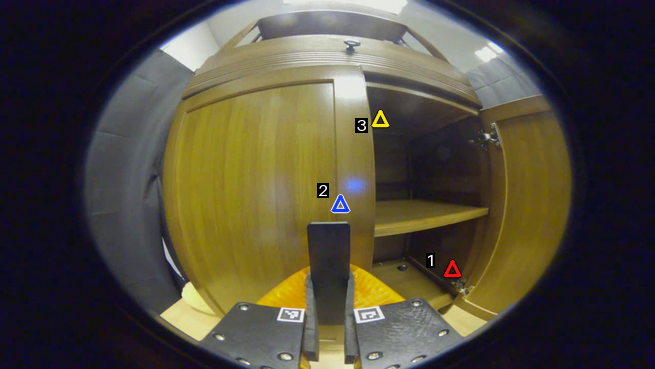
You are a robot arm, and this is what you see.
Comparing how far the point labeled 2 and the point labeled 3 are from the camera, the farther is the point labeled 3.
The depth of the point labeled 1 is 30.0 cm.
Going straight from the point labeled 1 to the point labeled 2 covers 44.3 cm.
